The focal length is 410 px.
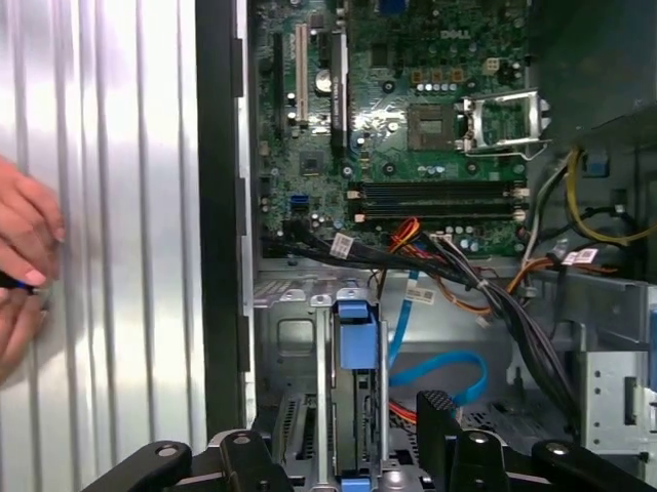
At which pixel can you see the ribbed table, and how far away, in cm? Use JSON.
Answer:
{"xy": [124, 205], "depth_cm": 39.6}

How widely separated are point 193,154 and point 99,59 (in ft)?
0.427

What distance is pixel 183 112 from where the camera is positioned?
39.2cm

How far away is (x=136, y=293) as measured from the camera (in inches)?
15.70

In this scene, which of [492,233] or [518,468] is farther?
[492,233]

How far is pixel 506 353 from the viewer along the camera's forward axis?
392 mm

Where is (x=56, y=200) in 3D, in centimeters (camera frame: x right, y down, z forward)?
(-26.3, -4.9, 39.5)

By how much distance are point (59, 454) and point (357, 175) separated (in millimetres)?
407

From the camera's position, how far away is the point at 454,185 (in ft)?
1.202

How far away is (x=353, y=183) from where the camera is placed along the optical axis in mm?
355

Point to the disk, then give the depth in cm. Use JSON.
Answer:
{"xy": [351, 343], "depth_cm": 23.8}

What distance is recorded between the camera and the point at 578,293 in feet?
0.959

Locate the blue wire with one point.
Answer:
(450,358)

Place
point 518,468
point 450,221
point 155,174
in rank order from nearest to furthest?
point 518,468 → point 450,221 → point 155,174

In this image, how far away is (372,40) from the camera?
0.368 m

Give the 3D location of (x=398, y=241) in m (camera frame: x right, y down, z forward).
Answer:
(0.056, -0.007, 0.312)

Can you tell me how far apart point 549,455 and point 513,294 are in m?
0.282

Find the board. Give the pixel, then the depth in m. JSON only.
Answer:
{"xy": [411, 114], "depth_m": 0.369}

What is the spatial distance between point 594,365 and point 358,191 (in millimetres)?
214

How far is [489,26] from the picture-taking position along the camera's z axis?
1.198ft

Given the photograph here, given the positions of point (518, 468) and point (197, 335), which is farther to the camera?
point (197, 335)
